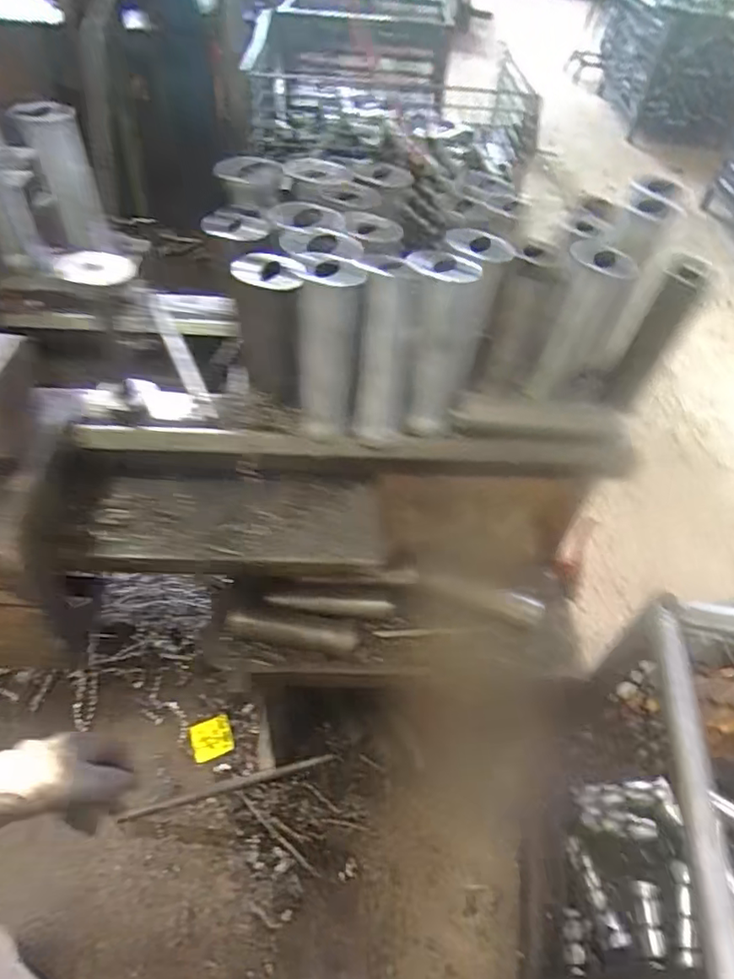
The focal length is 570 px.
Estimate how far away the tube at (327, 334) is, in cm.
58.2
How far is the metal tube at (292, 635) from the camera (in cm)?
81.7
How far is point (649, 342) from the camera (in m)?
0.635
